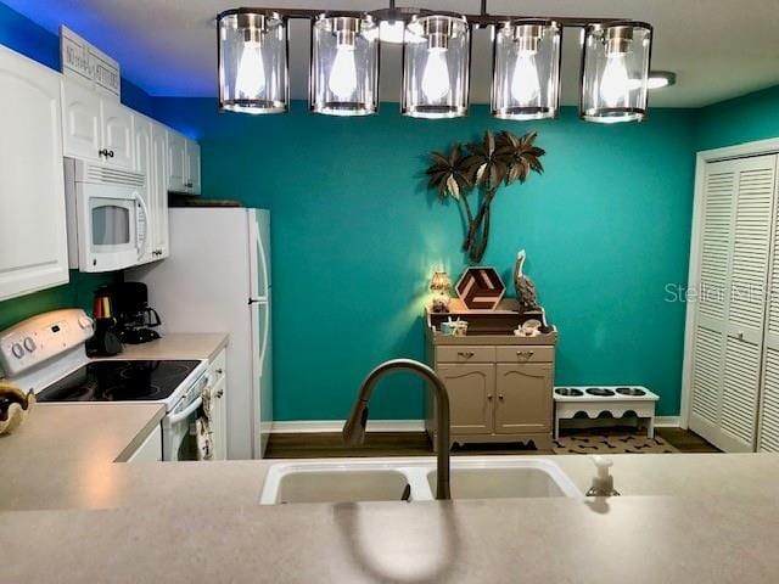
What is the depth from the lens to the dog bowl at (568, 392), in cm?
447.7
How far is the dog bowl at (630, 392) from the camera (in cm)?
450.4
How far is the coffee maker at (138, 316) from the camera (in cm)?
345.9
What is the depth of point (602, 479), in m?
1.355
